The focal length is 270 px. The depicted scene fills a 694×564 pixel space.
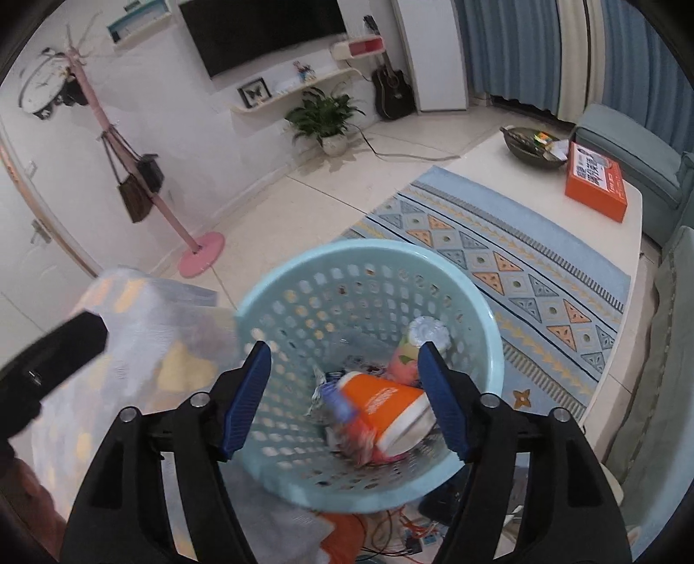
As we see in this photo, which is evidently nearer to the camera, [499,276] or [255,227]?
[499,276]

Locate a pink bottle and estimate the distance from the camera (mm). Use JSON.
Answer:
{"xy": [406, 360], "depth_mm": 283}

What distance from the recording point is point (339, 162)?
1731mm

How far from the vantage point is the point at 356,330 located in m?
0.396

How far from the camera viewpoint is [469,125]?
1.719m

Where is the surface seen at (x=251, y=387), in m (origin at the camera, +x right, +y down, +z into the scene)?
(-0.035, 0.038, 0.087)

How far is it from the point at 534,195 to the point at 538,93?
1847mm

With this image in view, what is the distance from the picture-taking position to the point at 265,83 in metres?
1.333

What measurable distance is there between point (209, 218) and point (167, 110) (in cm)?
82.0

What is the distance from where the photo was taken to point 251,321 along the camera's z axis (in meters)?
0.279

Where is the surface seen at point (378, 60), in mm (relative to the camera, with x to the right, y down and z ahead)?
(264, -1866, 1669)

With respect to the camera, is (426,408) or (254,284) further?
(254,284)

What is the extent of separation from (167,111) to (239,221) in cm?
89.1

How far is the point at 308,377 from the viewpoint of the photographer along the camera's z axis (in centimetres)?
36.9

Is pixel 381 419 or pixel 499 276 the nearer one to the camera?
pixel 381 419

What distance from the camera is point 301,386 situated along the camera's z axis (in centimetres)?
35.1

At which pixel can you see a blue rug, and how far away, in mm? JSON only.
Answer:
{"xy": [520, 260], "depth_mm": 502}

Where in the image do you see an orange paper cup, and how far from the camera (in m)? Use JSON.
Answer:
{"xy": [384, 400], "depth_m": 0.269}

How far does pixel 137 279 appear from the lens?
232 millimetres

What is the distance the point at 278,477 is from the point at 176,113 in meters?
1.758
